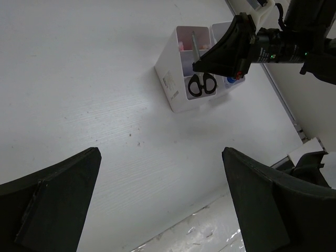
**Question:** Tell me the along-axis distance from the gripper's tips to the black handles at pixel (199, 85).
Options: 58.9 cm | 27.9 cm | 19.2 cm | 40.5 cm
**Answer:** 27.9 cm

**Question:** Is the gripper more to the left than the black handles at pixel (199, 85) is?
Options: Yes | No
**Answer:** Yes

